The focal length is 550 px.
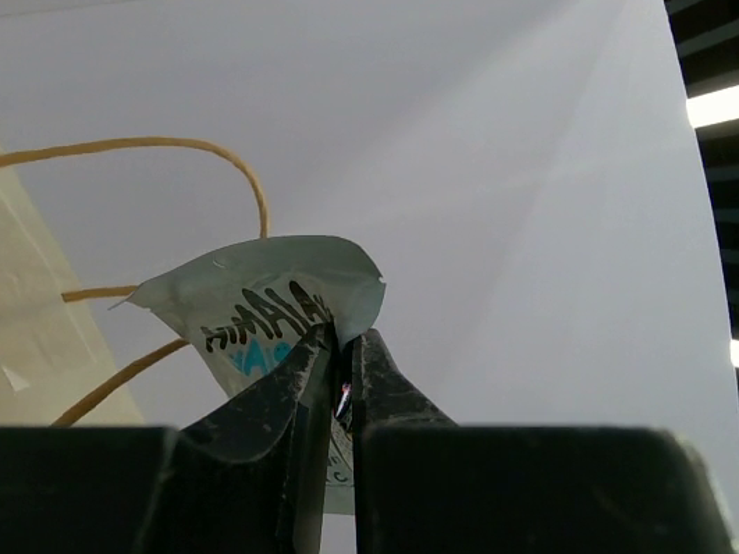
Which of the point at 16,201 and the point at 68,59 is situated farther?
the point at 68,59

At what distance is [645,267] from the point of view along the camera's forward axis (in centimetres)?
64.6

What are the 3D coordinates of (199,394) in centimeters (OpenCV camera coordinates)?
(-17.1, 11.9, 54.9)

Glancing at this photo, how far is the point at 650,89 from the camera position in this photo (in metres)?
0.642

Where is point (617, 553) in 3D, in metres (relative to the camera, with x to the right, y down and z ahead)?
(0.014, 0.015, 0.030)

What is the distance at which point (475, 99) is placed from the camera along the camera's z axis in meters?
0.588

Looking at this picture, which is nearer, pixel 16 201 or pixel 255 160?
pixel 16 201

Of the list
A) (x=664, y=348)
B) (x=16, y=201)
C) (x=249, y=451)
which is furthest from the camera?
(x=664, y=348)

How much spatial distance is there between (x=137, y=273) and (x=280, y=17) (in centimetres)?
29.0

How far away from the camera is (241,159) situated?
542 millimetres

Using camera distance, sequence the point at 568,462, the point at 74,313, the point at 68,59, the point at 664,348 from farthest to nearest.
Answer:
1. the point at 664,348
2. the point at 68,59
3. the point at 74,313
4. the point at 568,462

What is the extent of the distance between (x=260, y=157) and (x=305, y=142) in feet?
0.156

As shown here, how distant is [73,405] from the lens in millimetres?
288

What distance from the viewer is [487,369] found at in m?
0.602

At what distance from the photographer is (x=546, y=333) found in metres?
0.618

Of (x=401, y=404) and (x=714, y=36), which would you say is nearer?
(x=401, y=404)

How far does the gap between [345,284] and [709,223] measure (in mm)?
683

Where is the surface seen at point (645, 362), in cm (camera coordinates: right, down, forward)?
(33.0, 10.2, 65.3)

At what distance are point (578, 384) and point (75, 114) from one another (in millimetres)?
597

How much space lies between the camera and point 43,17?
490 mm

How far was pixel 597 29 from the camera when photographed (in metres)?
0.623

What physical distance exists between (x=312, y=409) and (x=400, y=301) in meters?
0.489

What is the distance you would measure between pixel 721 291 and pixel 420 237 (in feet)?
1.318
